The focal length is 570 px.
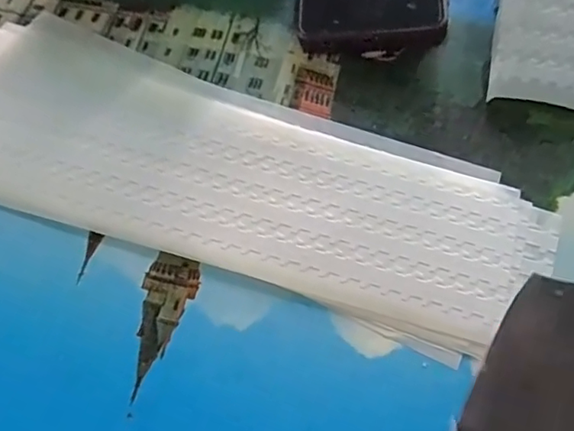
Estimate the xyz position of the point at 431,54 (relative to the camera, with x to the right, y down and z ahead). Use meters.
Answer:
(0.080, -0.088, 0.315)

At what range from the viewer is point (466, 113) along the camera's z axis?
29.4cm

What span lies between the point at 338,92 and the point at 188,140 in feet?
0.271

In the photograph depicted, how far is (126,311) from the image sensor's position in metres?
0.240

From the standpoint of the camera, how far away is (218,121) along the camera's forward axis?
284 millimetres

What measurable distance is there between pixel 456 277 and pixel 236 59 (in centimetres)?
16.3

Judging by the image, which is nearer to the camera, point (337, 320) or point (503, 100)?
point (337, 320)

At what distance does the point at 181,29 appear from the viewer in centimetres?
32.0

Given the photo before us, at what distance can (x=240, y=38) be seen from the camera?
318 millimetres

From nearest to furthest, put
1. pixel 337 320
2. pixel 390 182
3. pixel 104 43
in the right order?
pixel 337 320 < pixel 390 182 < pixel 104 43

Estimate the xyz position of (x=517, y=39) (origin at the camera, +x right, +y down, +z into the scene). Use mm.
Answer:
(121, -92, 297)

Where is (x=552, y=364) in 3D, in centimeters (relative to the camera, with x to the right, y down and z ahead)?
(7.7, 4.4, 15.9)

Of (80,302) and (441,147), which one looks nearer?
(80,302)

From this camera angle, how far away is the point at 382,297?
0.242 metres

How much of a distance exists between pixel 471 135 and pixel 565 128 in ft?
0.164

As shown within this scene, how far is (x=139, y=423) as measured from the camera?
21.9 centimetres

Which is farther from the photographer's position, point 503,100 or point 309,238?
point 503,100

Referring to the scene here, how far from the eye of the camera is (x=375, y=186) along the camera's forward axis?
0.879 ft

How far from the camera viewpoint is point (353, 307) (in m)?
0.241

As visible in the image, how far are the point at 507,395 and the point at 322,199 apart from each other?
0.132 m

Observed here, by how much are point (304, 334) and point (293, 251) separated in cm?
3.7

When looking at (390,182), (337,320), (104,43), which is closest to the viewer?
(337,320)

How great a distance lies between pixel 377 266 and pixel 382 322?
0.025 meters
